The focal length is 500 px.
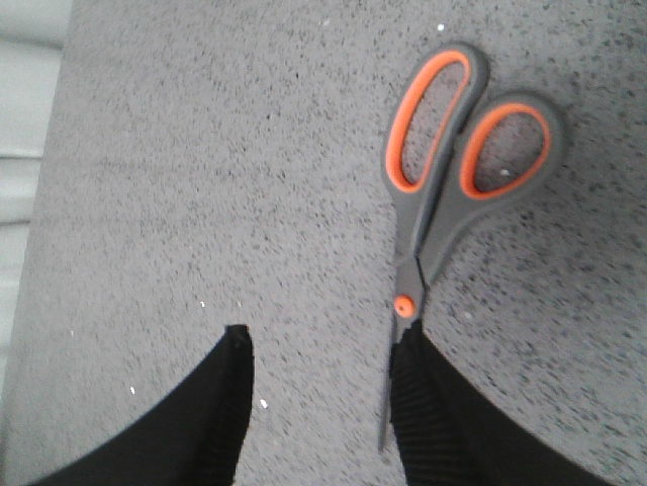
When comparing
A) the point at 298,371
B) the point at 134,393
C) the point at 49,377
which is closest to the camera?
the point at 298,371

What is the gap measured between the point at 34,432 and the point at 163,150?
41.0 cm

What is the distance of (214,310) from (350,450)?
0.14m

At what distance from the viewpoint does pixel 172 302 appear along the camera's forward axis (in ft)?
1.27

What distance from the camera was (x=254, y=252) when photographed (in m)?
0.32

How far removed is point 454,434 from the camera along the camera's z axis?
74mm

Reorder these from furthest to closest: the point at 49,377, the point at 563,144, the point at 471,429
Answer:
the point at 49,377
the point at 563,144
the point at 471,429

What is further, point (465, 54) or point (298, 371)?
point (298, 371)

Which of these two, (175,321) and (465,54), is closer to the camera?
(465,54)

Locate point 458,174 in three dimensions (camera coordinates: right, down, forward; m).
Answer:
(0.060, -0.021, 0.222)

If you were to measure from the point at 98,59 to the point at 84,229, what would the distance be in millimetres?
157

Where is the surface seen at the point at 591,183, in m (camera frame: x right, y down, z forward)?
(0.104, -0.015, 0.196)

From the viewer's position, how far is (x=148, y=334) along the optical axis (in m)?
0.41

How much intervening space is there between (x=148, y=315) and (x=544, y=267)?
316mm

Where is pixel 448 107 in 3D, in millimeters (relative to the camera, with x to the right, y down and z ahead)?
(59, -55, 238)

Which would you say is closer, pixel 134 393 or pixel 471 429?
pixel 471 429

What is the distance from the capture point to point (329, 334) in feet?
0.93

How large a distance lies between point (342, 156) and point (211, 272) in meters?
0.14

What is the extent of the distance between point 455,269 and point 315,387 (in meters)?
0.12

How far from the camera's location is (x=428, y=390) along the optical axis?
8.7 centimetres

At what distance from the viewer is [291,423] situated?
0.31m

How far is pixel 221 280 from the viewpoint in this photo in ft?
1.14

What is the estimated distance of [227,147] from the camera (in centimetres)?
33.7
